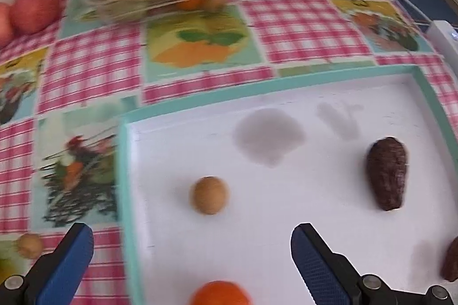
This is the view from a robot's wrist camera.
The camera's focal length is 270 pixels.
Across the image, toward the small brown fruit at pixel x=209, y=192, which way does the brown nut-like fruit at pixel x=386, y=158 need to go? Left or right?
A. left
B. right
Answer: A
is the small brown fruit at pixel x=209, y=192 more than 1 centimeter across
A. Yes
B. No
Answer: A
